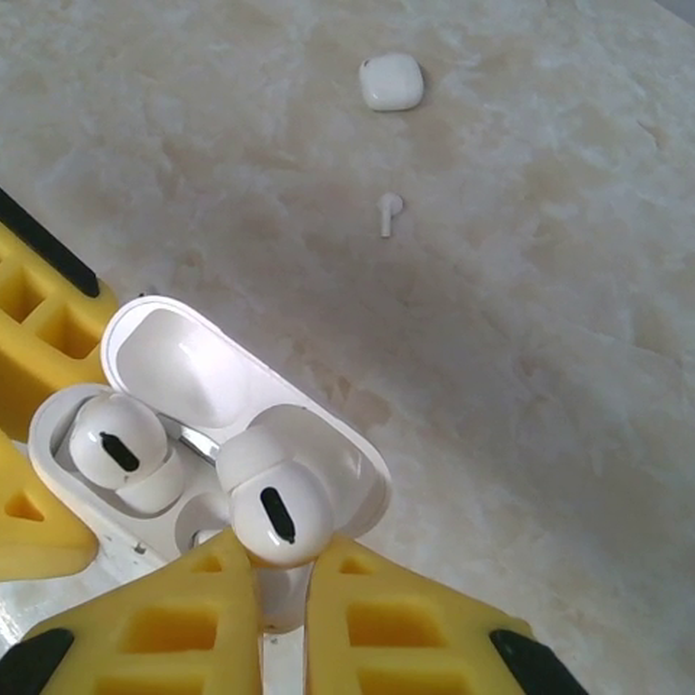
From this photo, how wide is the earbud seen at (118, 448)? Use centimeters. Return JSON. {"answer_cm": 1.5}
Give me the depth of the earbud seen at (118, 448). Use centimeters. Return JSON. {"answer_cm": 9.2}
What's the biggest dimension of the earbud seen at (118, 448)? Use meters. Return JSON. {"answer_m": 0.022}
